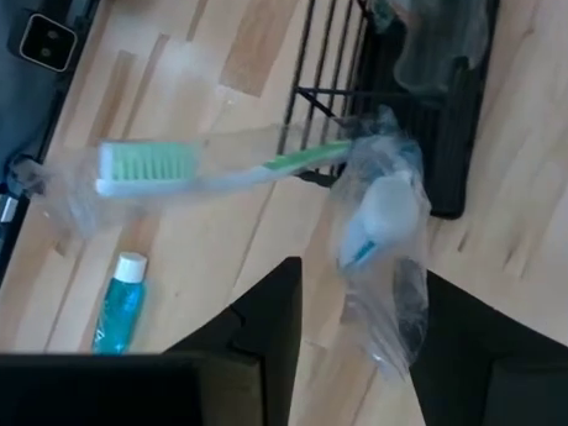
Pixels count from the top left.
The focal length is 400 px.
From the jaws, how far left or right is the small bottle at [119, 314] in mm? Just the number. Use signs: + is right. -171
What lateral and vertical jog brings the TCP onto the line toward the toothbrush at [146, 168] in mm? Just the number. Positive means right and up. [-57, 25]
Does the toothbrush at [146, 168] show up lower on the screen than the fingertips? no
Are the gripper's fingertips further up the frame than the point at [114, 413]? yes
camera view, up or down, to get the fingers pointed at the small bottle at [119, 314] down
